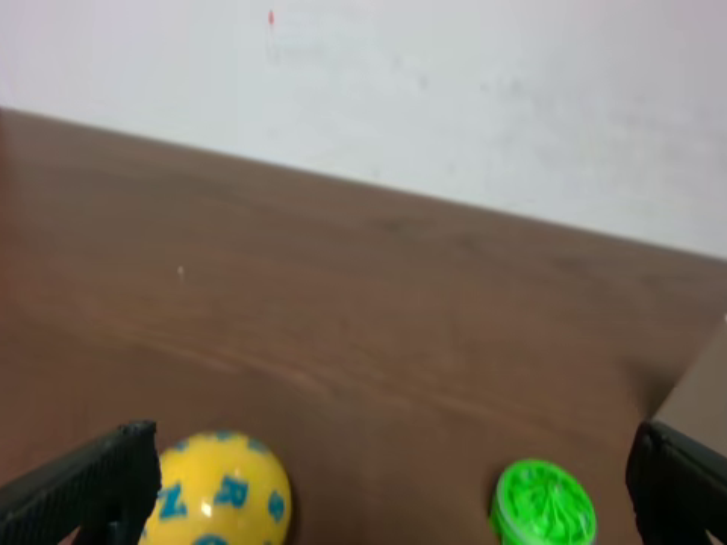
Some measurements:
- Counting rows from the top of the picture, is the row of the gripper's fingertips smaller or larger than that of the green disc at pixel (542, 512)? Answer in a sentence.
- The row number is smaller for the gripper's fingertips.
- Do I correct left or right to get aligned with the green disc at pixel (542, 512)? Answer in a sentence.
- Compared with the jaws, the green disc at pixel (542, 512) is off to the right.
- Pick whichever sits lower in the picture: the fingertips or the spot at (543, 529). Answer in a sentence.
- In the picture, the spot at (543, 529) appears lower than the fingertips.
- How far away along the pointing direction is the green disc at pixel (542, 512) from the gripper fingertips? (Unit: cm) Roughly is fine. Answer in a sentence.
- The gripper's remaining advance to be level with the green disc at pixel (542, 512) is 10 cm.
